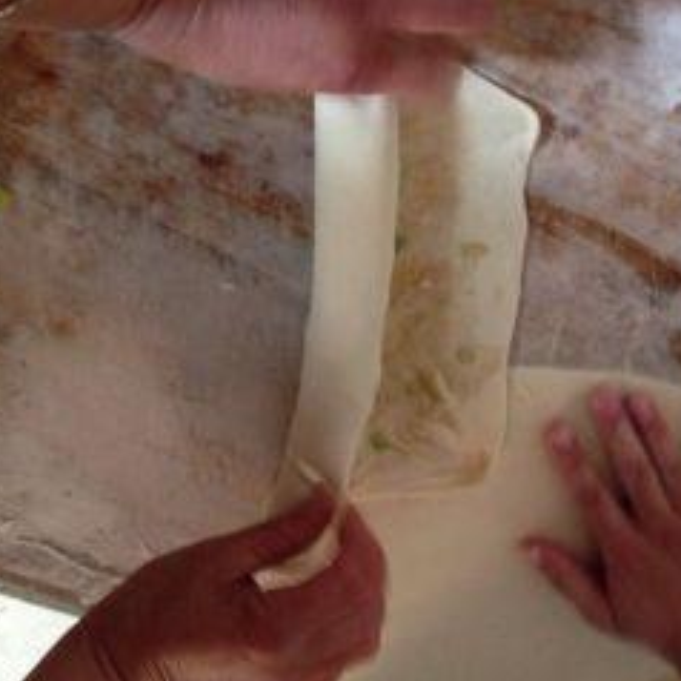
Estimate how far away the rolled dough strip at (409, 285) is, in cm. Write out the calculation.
Endpoints: (464, 70), (425, 489)
Physical size ≈ 32.4 cm
Size in the image = √((464 - 425)² + (489 - 70)²) = 421 px
Focal length ≈ 1220 px
Depth = focal length · physical size / size in the image = 1220 · 32.4 / 421 = 93.9 cm
